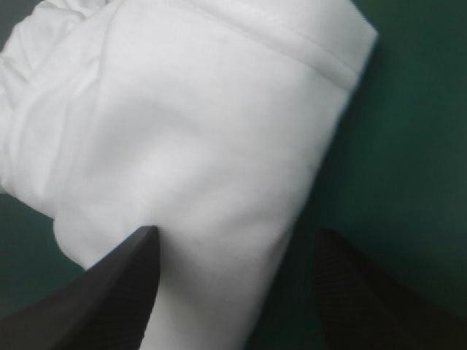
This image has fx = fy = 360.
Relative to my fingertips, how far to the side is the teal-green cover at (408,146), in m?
0.050 m right, more or less.
